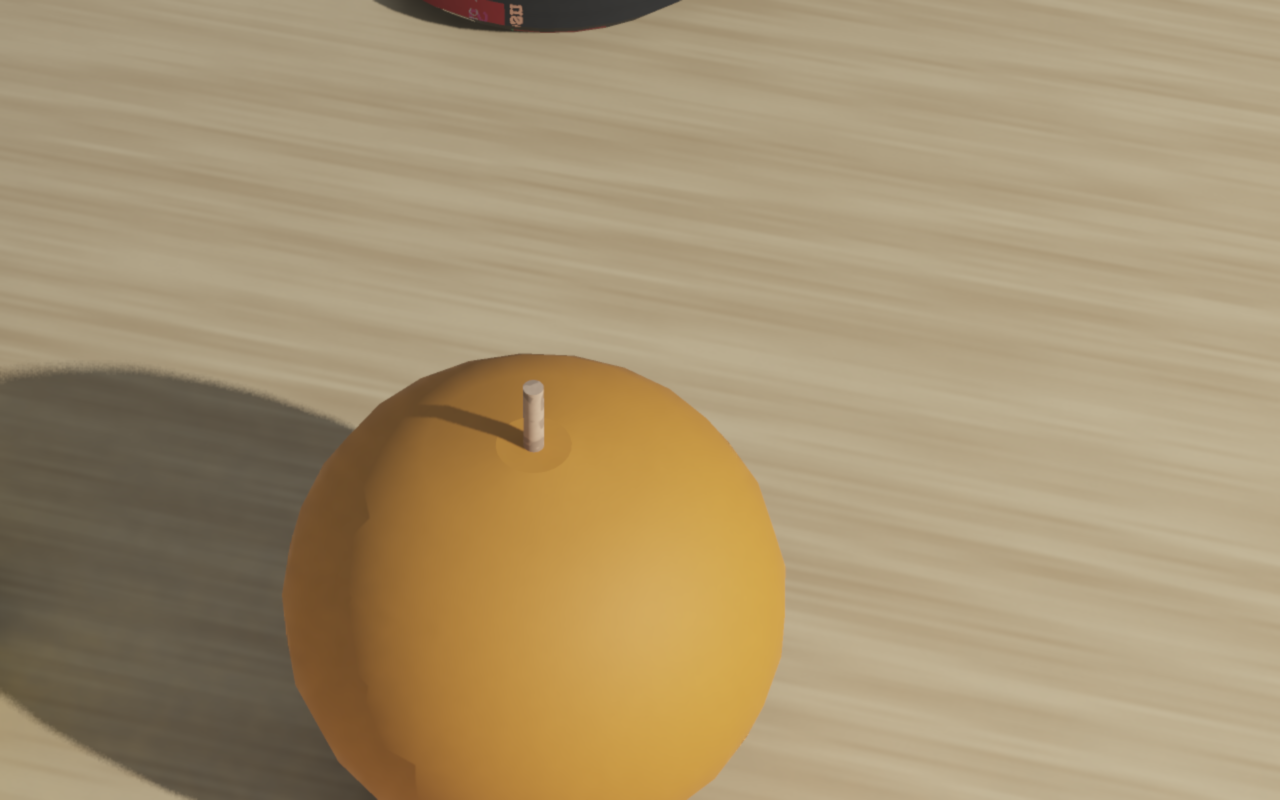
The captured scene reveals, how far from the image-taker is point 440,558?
362mm

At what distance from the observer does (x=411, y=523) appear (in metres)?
0.37

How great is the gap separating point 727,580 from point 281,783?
76 mm

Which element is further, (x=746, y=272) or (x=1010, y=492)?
(x=746, y=272)

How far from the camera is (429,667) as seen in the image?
0.36 metres

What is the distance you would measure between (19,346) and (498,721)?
13.6 cm

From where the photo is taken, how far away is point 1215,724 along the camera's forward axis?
16.42 inches

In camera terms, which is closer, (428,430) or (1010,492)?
(428,430)

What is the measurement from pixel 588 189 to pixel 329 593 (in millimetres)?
135

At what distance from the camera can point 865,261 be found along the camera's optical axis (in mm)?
479

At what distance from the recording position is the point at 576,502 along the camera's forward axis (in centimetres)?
36.5

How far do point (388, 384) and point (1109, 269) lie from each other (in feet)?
0.38

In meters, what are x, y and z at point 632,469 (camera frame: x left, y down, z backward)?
(0.001, 0.009, -0.369)

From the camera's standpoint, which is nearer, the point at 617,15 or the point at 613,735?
the point at 613,735

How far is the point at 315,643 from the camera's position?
0.37 m

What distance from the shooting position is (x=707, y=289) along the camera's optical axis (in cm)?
47.4

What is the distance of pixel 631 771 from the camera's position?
368mm

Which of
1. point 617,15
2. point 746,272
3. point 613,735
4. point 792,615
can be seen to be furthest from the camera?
point 617,15

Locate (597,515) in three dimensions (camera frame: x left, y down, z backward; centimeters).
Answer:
(0.5, 1.4, -36.4)

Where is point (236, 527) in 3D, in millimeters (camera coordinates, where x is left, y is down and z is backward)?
(59, 19, -438)

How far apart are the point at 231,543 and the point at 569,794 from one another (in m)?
0.09

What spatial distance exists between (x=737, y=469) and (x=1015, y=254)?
0.372ft

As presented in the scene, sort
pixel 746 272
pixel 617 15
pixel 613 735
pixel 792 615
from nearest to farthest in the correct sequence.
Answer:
pixel 613 735
pixel 792 615
pixel 746 272
pixel 617 15
